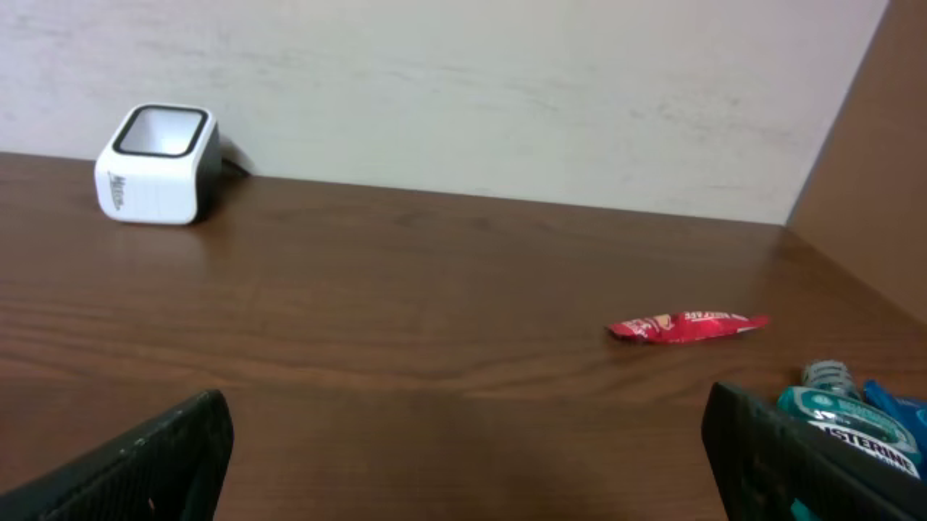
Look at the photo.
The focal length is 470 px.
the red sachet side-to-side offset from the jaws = Right: 20.2 cm
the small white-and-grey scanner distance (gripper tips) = 43.5 cm
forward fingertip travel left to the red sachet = 28.1 cm
